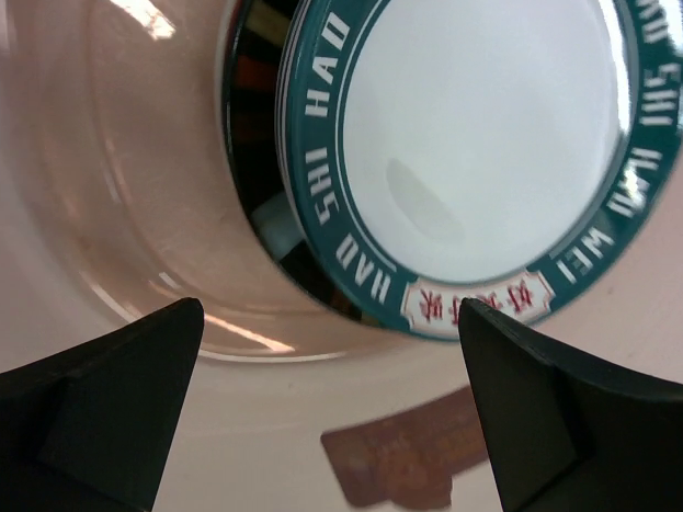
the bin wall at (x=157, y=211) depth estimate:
223 mm
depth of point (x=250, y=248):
245 mm
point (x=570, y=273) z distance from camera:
228 mm
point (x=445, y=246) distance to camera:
215 mm
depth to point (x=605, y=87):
213 mm
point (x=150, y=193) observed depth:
220 mm
